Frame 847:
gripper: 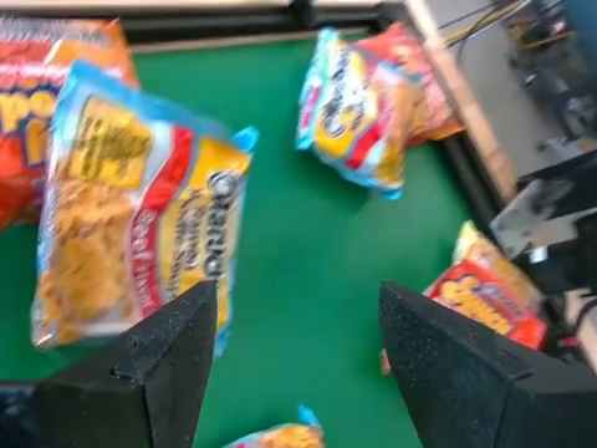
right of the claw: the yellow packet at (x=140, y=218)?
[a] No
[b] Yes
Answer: [a] No
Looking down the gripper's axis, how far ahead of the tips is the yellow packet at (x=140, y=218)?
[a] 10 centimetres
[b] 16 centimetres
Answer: [a] 10 centimetres
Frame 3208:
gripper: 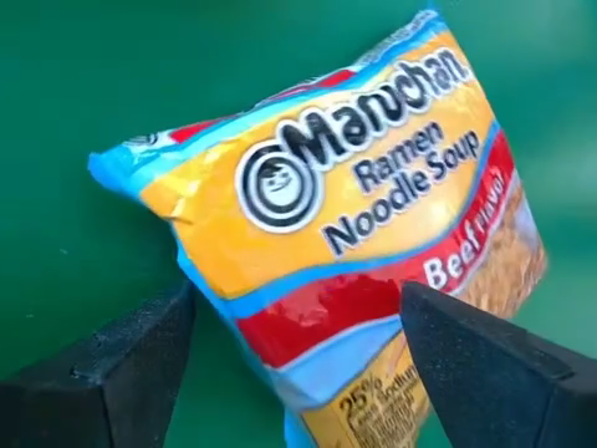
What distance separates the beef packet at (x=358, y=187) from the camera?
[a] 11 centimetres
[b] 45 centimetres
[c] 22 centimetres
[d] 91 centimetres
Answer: [a] 11 centimetres
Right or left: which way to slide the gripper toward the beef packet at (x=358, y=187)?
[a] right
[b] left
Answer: [a] right
